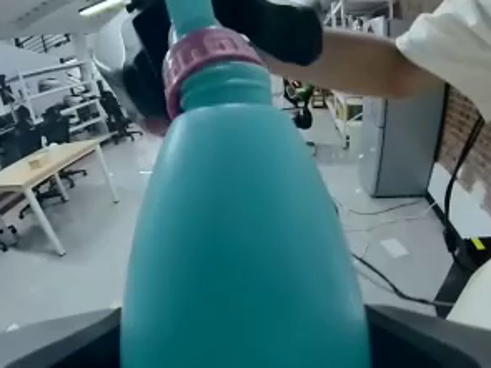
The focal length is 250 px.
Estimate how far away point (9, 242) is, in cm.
228.5
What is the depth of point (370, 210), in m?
2.153
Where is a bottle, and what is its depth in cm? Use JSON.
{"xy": [240, 328], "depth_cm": 5.9}
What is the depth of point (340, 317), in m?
0.065
